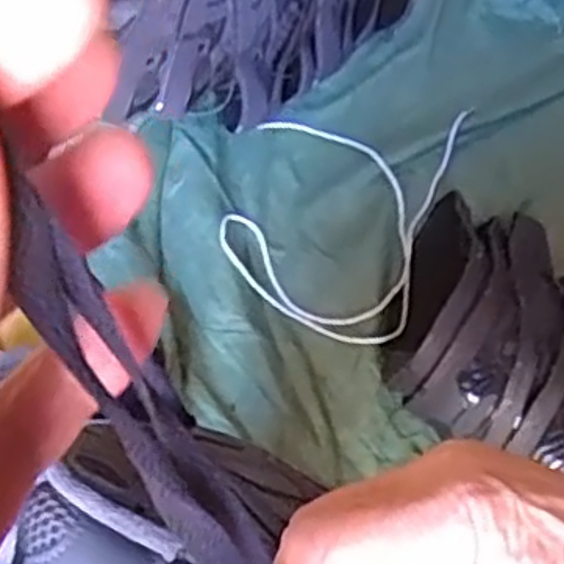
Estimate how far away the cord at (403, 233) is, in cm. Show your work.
Edge pixels: (464, 110), (391, 342)
Real span: about 25.5 cm
Span in the image = sqrt((464 - 391)^2 + (342 - 110)^2) = 243 px
Focal length: about 930 px
Distance from the camera = focal length * real span / span in the image = 930 * 25.5 / 243 = 97.6 cm
